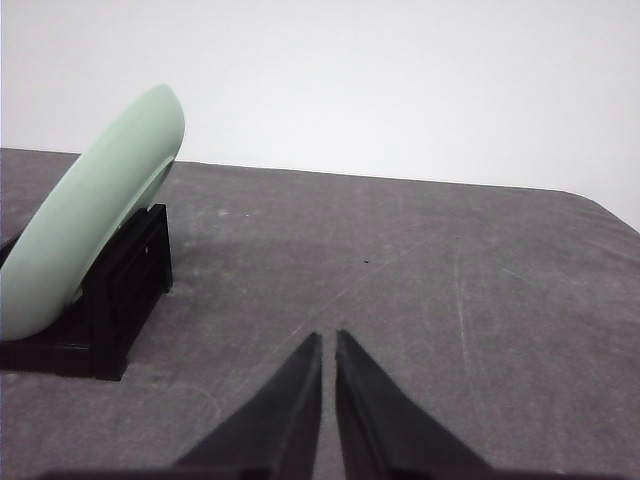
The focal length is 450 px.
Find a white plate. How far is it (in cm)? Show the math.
Location: (114, 179)
Edges: (54, 189), (111, 234)
Apparent span = sqrt((111 - 54)**2 + (234 - 189)**2) = 73 px
True span ~ 4.0 cm
Distance = focal length * true span / apparent span = 450 * 4.0 / 73 = 24.7 cm
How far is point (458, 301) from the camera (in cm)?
41.9
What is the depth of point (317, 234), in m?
0.524
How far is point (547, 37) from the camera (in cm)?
64.7
